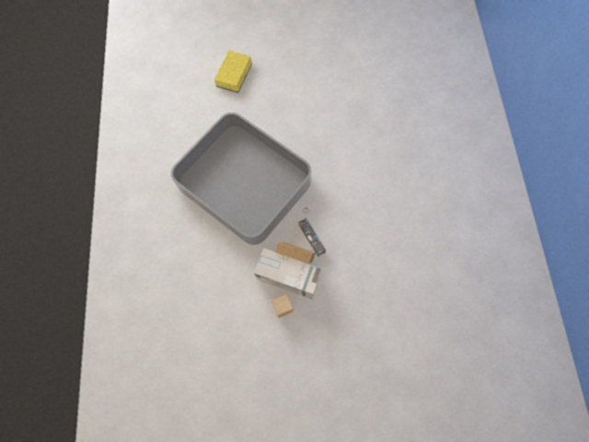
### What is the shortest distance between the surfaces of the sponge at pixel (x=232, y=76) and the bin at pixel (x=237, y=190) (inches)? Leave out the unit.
3.7

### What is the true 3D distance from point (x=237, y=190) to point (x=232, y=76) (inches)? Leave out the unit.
11.9

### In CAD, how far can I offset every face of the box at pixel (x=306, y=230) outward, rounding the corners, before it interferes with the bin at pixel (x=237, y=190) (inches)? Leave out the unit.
1.5

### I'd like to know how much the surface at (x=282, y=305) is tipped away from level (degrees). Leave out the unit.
0

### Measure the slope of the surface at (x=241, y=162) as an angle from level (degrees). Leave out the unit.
0

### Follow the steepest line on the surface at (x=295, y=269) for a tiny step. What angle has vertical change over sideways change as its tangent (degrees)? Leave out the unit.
0

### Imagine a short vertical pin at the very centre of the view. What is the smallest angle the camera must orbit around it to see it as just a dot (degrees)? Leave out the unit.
20

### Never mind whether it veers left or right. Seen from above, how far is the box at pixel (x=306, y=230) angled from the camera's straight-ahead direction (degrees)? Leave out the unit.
25

